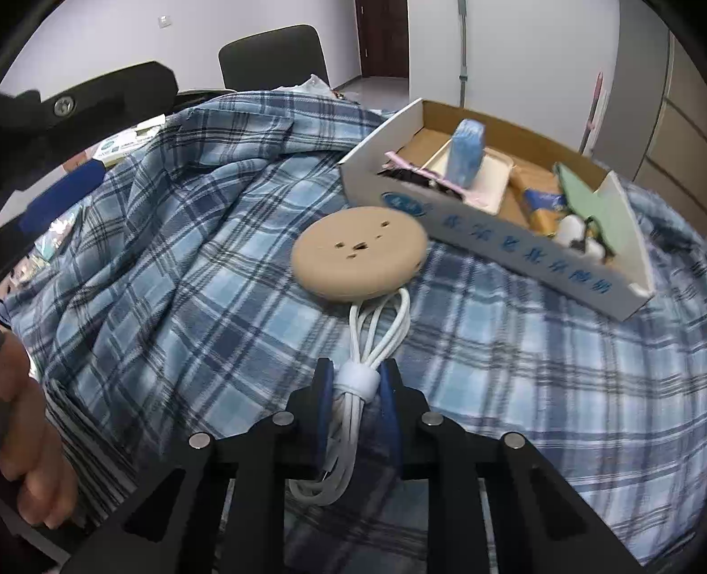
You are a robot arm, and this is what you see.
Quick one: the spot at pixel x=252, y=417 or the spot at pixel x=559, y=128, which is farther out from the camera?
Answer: The spot at pixel x=559, y=128
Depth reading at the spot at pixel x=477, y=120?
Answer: Around 23.9 cm
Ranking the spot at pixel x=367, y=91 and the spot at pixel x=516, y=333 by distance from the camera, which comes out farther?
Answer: The spot at pixel x=367, y=91
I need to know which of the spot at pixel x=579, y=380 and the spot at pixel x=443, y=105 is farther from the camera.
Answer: The spot at pixel x=443, y=105
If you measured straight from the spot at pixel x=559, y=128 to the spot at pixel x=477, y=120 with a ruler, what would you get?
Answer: Around 113.5 cm
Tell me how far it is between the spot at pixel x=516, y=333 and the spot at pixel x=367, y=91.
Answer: Around 349.6 cm
